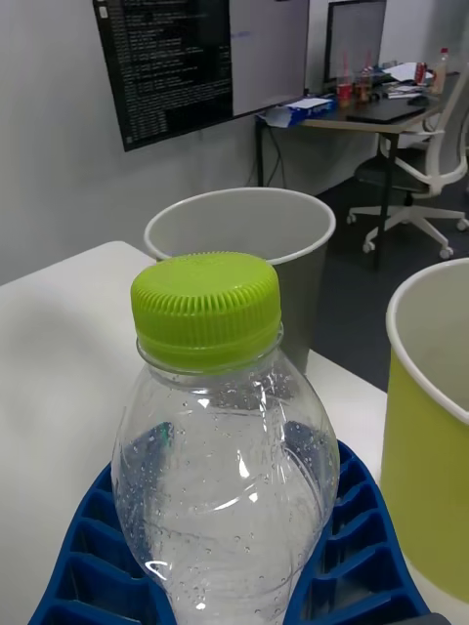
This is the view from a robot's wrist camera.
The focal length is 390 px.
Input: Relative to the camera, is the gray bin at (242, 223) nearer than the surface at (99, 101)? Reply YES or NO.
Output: YES
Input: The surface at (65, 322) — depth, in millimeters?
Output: 698
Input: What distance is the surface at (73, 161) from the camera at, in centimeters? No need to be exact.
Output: 162
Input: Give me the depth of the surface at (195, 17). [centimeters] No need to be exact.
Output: 142
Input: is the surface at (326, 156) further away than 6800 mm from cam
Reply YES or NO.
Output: NO
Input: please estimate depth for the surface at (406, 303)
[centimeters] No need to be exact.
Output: 29
